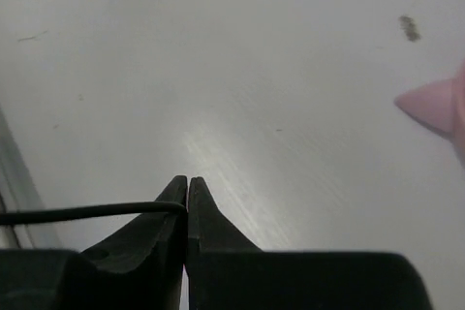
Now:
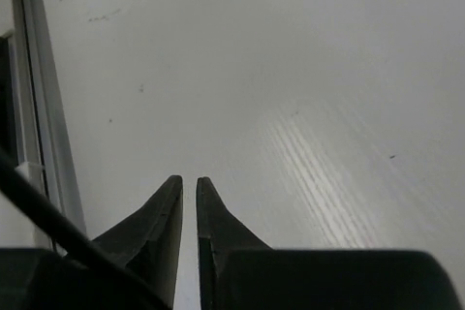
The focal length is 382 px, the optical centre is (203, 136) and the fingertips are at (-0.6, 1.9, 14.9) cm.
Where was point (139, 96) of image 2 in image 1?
[78, 104]
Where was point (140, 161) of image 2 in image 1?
[89, 158]
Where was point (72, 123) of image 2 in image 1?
[16, 133]
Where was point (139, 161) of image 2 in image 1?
[88, 158]
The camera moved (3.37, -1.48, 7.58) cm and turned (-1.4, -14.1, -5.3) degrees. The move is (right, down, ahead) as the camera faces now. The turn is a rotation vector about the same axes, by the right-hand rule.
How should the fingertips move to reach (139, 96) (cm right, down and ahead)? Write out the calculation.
In image 1: (78, 104)
Lens distortion: small
Corrected for the turn = (78, 104) rotated by (1.4, 14.1, 5.3) degrees = (180, 90)
Shift in x = 180 - 139 = 41 px
Pixels from centre = 180 - 203 = -23 px
Depth = (focal length * move right - pixels from centre * move ahead) / shift = (382 * 3.37 - (-23) * 7.58) / 41 = (1287.34 - (-174.34)) / 41 = 1461.68 / 41 = 35.7 cm
Right of the camera = (x - centre x) * depth / focal length = (139 - 203) * 35.7 / 382 = -6.0 cm
Down from the camera = (y - centre y) * depth / focal length = (96 - 136) * 35.7 / 382 = -3.7 cm
Offset = (right, down, depth) - fingertips = (-6.0, -3.7, 35.7) - (-0.6, 1.9, 14.9) = (-5.4, -5.6, 20.8) cm
If I closed now, would that point be between the fingertips? no
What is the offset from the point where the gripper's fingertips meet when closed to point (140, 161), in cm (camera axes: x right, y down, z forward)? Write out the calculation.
In image 1: (89, 158)
Lens distortion: small
Corrected for the turn = (89, 158) rotated by (1.4, 14.1, 5.3) degrees = (185, 142)
Shift in x = 185 - 140 = 45 px
Pixels from centre = 185 - 203 = -18 px
Depth = (focal length * move right - pixels from centre * move ahead) / shift = (382 * 3.37 - (-18) * 7.58) / 45 = (1287.34 - (-136.44)) / 45 = 1423.78 / 45 = 31.6 cm
Right of the camera = (x - centre x) * depth / focal length = (140 - 203) * 31.6 / 382 = -5.2 cm
Down from the camera = (y - centre y) * depth / focal length = (161 - 136) * 31.6 / 382 = 2.1 cm
Offset = (right, down, depth) - fingertips = (-5.2, 2.1, 31.6) - (-0.6, 1.9, 14.9) = (-4.6, 0.2, 16.7) cm
If I closed now, would that point be between the fingertips? no
